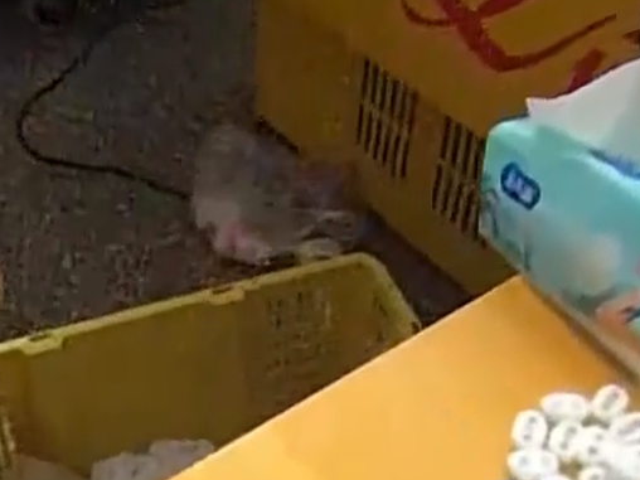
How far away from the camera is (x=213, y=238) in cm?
129.7

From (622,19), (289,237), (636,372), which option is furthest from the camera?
(289,237)

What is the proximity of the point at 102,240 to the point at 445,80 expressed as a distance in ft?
1.517

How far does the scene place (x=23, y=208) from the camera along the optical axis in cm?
117.3

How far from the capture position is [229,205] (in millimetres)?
1255

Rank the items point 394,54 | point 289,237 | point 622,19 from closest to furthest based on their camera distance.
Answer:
point 622,19 < point 394,54 < point 289,237

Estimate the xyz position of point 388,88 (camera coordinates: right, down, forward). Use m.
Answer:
(0.077, -0.169, 1.102)

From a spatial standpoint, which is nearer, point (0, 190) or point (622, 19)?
point (622, 19)

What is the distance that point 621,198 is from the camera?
0.469 m

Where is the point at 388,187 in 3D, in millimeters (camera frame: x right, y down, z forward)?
(87, -67, 1247)

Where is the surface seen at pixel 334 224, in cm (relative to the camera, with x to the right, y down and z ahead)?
(1.9, -1.9, 126.9)

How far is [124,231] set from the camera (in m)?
1.212

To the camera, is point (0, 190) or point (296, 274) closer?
point (296, 274)

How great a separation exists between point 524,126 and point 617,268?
9.7 centimetres

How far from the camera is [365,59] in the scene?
3.457ft

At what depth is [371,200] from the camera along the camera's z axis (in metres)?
1.263

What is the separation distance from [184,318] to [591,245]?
451 mm

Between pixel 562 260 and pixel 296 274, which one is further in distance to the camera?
pixel 296 274

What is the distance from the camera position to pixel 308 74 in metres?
1.166

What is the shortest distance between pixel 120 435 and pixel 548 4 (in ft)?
1.800

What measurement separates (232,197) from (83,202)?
183mm

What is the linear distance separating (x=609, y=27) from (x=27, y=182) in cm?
66.3

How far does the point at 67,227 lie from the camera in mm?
1203
